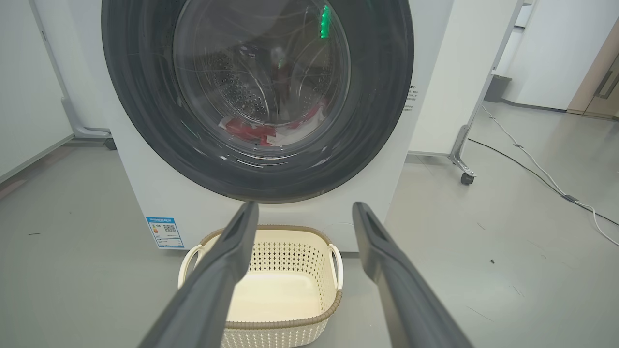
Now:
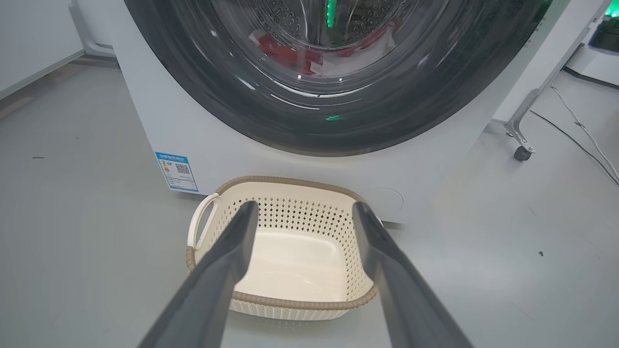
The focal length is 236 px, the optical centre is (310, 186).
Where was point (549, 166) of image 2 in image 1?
[493, 186]
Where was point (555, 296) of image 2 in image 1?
[511, 297]
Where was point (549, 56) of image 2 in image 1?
[467, 99]
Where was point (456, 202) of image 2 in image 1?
[414, 227]
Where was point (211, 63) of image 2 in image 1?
[192, 144]
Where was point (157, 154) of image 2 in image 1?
[148, 219]
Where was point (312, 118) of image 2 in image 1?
[272, 175]
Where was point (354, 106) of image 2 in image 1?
[301, 163]
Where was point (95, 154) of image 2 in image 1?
[87, 225]
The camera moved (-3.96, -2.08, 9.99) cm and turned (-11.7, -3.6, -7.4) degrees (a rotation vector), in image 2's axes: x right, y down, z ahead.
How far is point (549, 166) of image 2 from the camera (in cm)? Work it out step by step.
Same point in image 1: (493, 186)
Lens distortion: too large to triangulate
Estimated depth: about 93.5 cm
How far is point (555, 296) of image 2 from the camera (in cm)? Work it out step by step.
Same point in image 1: (511, 297)
Lens distortion: too large to triangulate
Estimated depth: about 52.2 cm
